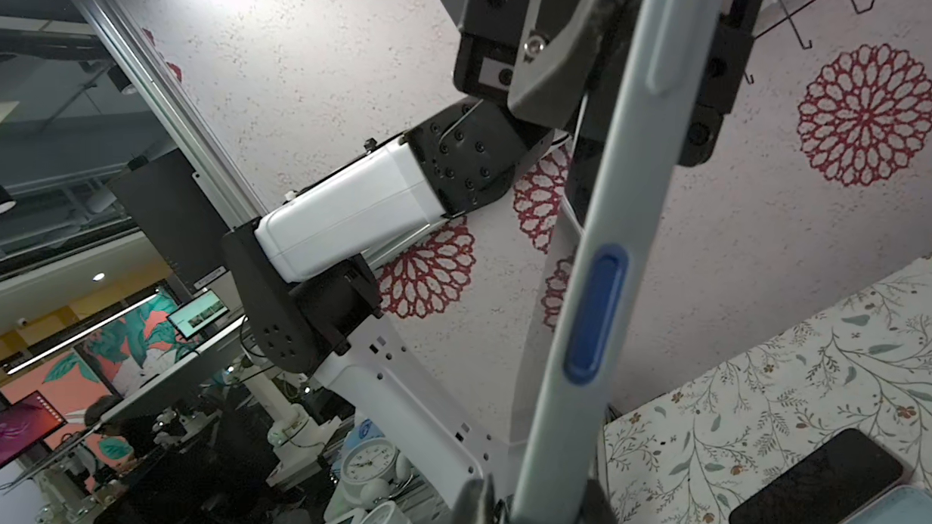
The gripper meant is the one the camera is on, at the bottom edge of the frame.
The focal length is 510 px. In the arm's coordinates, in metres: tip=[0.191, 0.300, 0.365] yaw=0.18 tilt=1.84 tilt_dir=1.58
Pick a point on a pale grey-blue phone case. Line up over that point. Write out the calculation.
Pale grey-blue phone case: pixel (607, 247)
Where the gripper would land: below the image
Gap right in the image: about 0.035 m
Gap up in the image: about -0.014 m (as if seen from straight overhead; perspective puts the point's pixel above the landing spot)
Image right, in the arm's axes = (cos(yaw), sin(yaw)) = (cos(0.18), sin(0.18)) = (0.984, 0.179)
Image up, in the arm's axes = (-sin(yaw), cos(yaw)) = (-0.179, 0.984)
Move = gap right * image right + gap up * image up = 0.035 * (0.984, 0.179) + (-0.014) * (-0.179, 0.984) = (0.037, -0.008) m
Target = tip + move = (0.191, 0.300) + (0.037, -0.008) = (0.228, 0.292) m
Length of the move = sqrt(0.037^2 + (-0.008)^2) = 0.038 m
Lined up already (within 0.02 m)? 0.038 >= 0.02, so no
